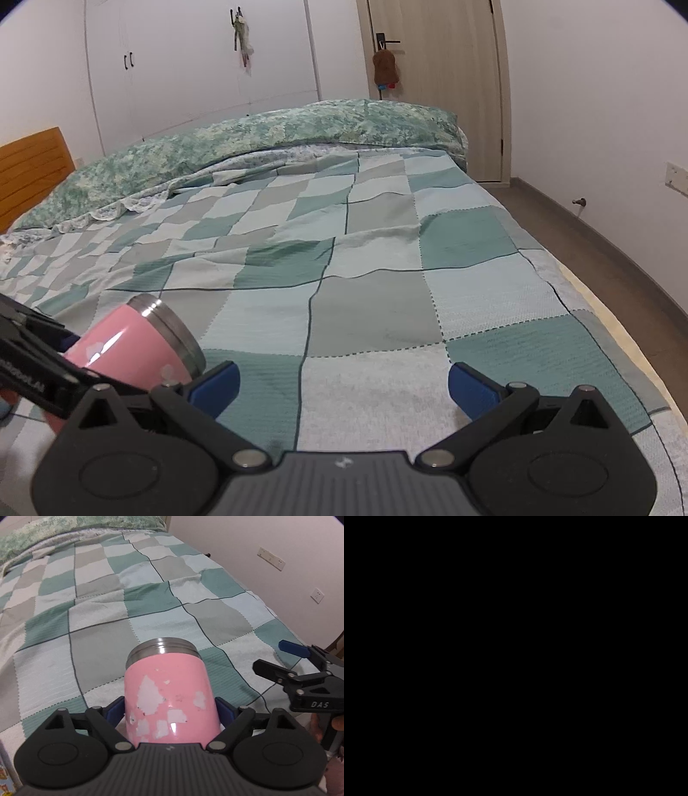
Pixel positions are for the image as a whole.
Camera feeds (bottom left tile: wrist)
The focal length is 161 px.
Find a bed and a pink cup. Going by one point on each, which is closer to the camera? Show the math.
Bed: pixel (97, 613), depth ≈ 23.3 cm
Pink cup: pixel (170, 701), depth ≈ 10.5 cm
Depths: 10.5 < 23.3
Closer to the camera: pink cup
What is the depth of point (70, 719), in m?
0.073
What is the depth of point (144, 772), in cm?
4.4
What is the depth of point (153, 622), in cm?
24.7
